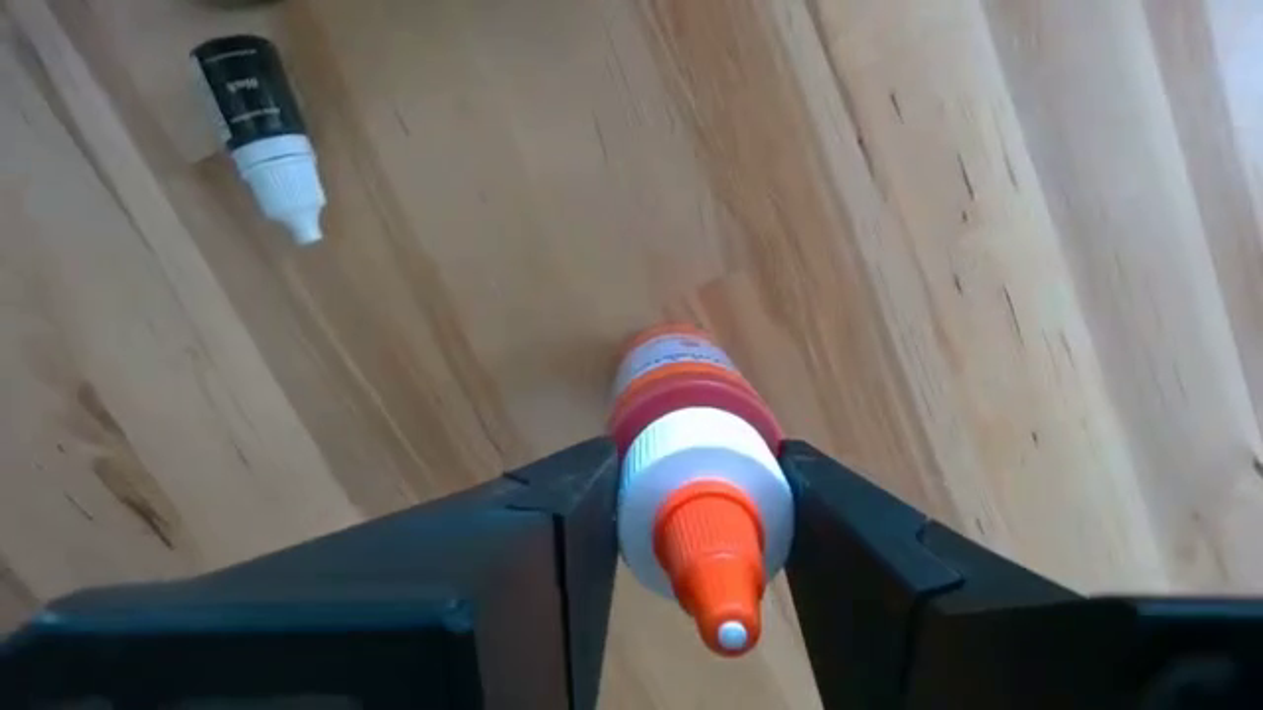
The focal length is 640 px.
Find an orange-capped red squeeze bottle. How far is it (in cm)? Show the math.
Pixel: (703, 494)
Edge pixels: (619, 496), (786, 483)
Apparent size = √((786 − 619)² + (496 − 483)²) = 168 px
Physical size ≈ 2.4 cm
Distance = focal length × physical size ÷ apparent size = 640 × 2.4 ÷ 168 = 9.1 cm
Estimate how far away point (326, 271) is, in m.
0.173
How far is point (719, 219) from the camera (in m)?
0.181
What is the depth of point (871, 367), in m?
0.193
